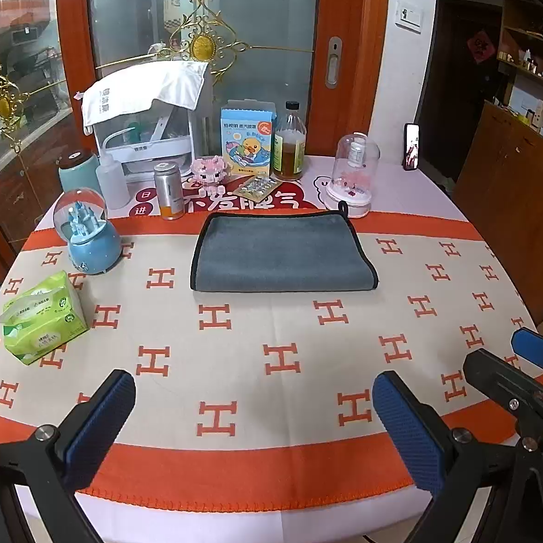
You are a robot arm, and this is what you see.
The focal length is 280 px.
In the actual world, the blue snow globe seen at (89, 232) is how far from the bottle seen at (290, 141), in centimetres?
Straight line: 46.2 cm.
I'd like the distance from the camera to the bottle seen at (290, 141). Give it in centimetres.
I'd estimate 57.6 cm.
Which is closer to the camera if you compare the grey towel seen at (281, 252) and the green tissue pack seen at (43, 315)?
The nearer one is the green tissue pack.
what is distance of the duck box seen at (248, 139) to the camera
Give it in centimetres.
About 60.1 cm from the camera.
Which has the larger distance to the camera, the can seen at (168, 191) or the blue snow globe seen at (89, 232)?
The can.
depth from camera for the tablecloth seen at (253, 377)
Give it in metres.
About 0.352 m from the camera.
